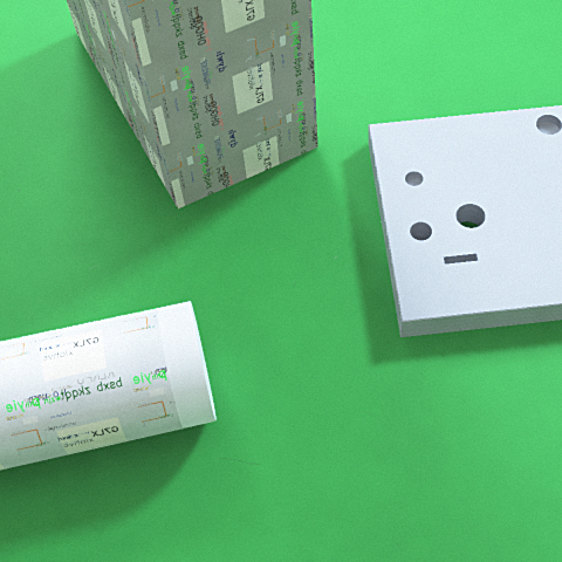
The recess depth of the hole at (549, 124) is 0.6 cm.
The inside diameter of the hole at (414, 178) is 1.0 cm.
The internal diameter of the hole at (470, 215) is 1.5 cm.
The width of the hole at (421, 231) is 1.1 cm.
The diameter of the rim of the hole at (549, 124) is 1.4 cm.
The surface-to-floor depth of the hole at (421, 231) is 1.5 cm.
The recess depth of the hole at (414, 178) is 0.5 cm.
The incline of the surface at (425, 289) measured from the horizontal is 0°.
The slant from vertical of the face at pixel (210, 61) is 0°.
